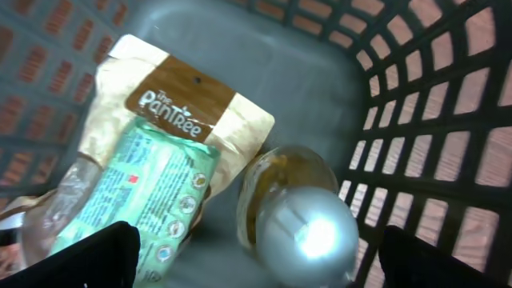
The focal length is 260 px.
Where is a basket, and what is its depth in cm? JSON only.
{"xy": [378, 75], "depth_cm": 21.6}
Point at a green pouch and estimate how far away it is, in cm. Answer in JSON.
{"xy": [148, 193], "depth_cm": 18.5}
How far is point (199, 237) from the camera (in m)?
0.234
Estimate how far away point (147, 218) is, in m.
0.184
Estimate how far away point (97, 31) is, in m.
0.204
